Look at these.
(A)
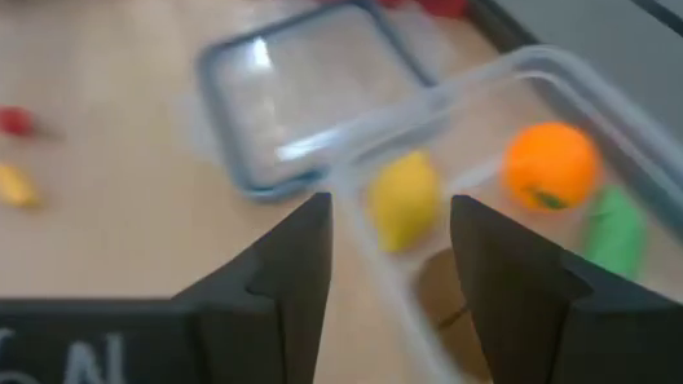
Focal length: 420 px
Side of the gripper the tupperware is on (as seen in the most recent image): right
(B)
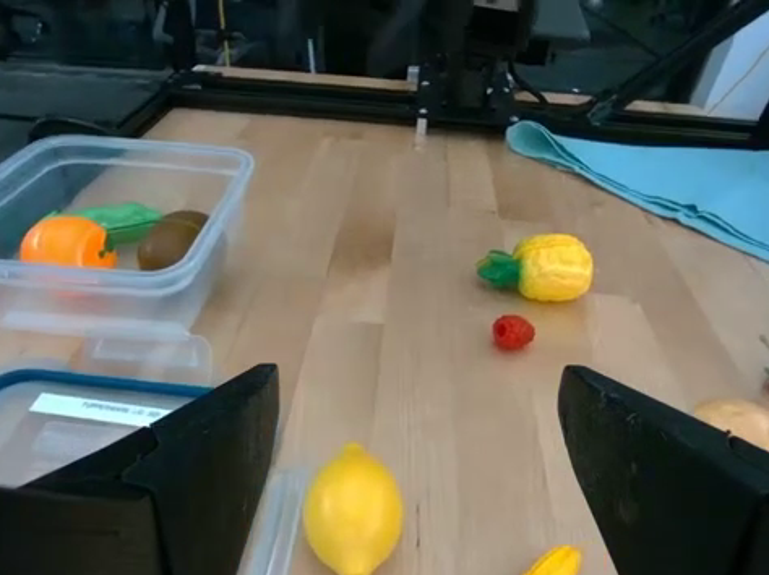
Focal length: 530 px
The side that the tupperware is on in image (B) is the left.
